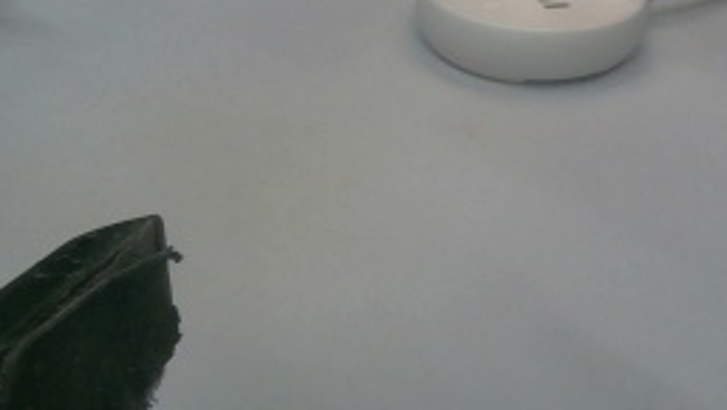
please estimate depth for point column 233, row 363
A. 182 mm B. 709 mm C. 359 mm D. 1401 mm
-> A.
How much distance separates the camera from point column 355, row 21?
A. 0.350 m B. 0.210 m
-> A.
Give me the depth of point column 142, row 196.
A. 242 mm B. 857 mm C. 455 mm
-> A.
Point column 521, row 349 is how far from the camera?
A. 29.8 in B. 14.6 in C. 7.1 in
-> C.
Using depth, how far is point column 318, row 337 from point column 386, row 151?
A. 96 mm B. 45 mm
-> A.
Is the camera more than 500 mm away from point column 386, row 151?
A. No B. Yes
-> A.
